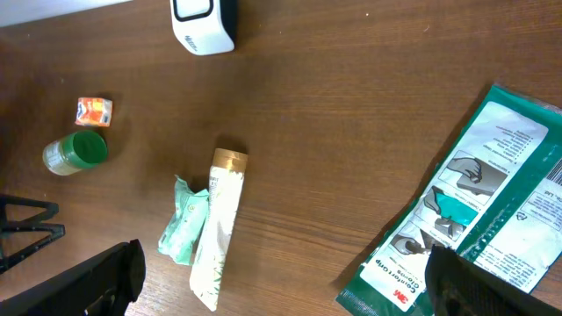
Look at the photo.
> If this photo were flipped top-to-bottom, on which side would the pale green packet near [182, 231] appear, left or right?
left
> If a conveyor moved the pale green packet near [182, 231] sideways until it reached the gripper, would it carry the pale green packet near [182, 231] left or right in the camera image?
right
